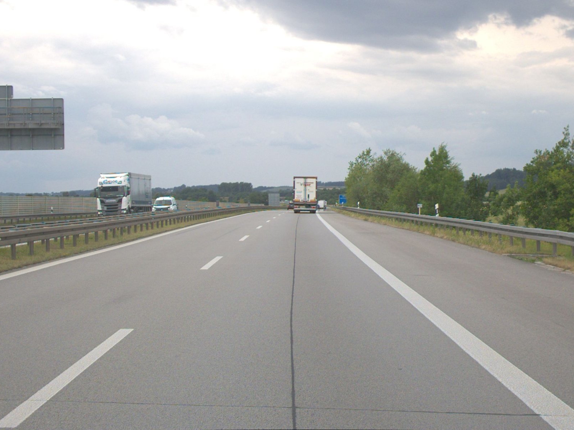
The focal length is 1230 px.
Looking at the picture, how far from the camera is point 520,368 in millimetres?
10997

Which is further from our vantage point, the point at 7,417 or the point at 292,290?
the point at 292,290

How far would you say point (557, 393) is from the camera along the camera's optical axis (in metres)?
9.62

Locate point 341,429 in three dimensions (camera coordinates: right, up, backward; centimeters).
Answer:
(35, -139, -800)

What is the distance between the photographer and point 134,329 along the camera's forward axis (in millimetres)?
13822

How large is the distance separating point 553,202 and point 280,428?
121ft

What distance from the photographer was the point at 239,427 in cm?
804

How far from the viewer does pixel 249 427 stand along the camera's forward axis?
806 centimetres

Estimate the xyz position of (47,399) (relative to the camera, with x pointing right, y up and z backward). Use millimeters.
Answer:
(-1755, -1349, -9041)

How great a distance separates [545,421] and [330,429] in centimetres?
155

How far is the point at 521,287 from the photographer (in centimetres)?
2101

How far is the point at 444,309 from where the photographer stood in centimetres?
1677

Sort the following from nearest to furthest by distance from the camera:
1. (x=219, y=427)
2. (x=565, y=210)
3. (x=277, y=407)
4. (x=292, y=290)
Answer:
(x=219, y=427), (x=277, y=407), (x=292, y=290), (x=565, y=210)

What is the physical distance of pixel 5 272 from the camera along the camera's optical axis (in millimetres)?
23762

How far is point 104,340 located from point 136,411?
4.24 m

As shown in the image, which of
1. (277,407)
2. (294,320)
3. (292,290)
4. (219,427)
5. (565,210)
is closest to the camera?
(219,427)

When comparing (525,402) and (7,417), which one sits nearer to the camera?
(7,417)

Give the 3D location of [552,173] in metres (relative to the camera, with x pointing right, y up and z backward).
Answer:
(9.47, 1.47, -43.71)

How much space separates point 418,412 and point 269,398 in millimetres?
1225

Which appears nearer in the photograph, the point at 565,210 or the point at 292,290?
the point at 292,290

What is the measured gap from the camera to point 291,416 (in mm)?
8344

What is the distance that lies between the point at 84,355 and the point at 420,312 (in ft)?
19.4

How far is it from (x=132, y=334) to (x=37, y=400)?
169 inches
